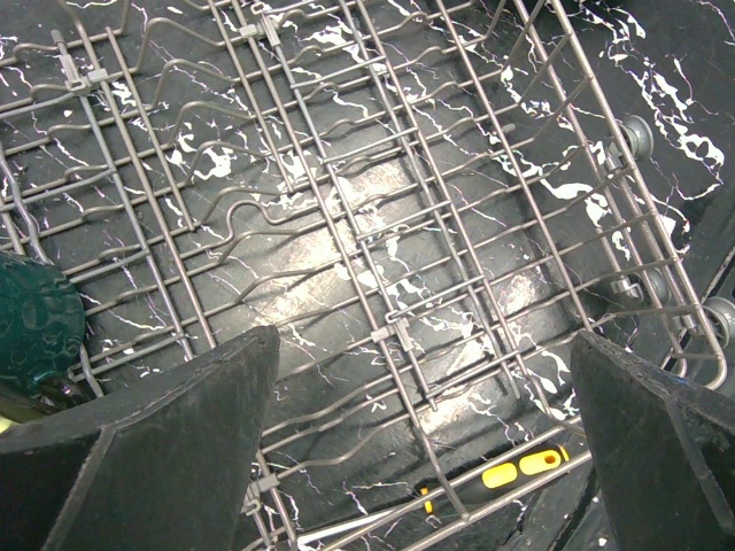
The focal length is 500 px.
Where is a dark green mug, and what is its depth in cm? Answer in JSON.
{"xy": [18, 310], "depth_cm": 23.7}
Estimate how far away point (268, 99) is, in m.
0.351
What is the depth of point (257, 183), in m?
0.342
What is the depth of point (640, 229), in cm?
39.3
